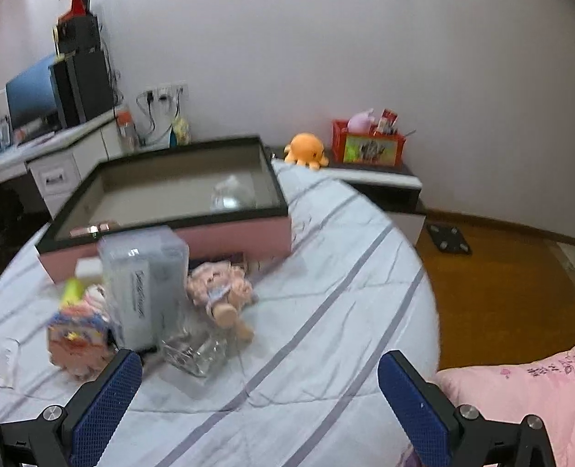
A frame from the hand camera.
[request] Work out how far the point at (x=436, y=336) is from the camera's viewpoint. Use feet.
[reply] 0.7 ft
[request] Say the depth of the point at (x=173, y=259). Use feet.
[reply] 0.6 ft
[request] For this photo, is the point at (x=387, y=75) or the point at (x=352, y=387) closer to the camera?
[reply] the point at (x=352, y=387)
[request] Determine whether the point at (x=376, y=150) is positioned at a distance of less than 3 ft from the camera. Return a boolean.
[reply] false
[request] So is the point at (x=405, y=151) further from the camera than 2 ft, would you say? Return a boolean.
[reply] true
[request] How far does the point at (x=453, y=91) lie from the point of view of this shot? Use feet.
[reply] 4.0 ft
[request] how far between the point at (x=453, y=91) and the point at (x=376, y=150)
Use feet.
[reply] 2.1 ft
